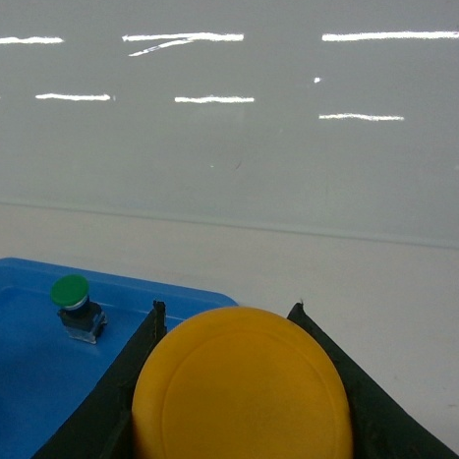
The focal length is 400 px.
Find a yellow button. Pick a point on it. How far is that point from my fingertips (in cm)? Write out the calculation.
Where the fingertips would meet: pixel (223, 323), depth ~ 10.1 cm
Yellow button: pixel (237, 384), depth ~ 6.6 cm
Ahead = object depth - fingertip depth = 6.6 - 10.1 = -3.5 cm
Right of the fingertips ~ -0.1 cm
Down from the fingertips ~ 0.2 cm
Straight-line distance = sqrt(ahead**2 + right**2 + down**2) = sqrt((-3.5)**2 + (-0.1)**2 + 0.2**2) = 3.5 cm
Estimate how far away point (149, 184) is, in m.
0.565
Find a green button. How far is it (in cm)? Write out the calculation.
Position in the image: (69, 291)
Edges: (51, 297), (88, 284)
Size in the image = sqrt((88 - 51)**2 + (297 - 284)**2) = 39 px
True size ~ 3.6 cm
Distance from the camera = focal length * true size / size in the image = 400 * 3.6 / 39 = 36.9 cm
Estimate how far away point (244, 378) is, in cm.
6.6
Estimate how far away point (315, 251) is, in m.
0.495
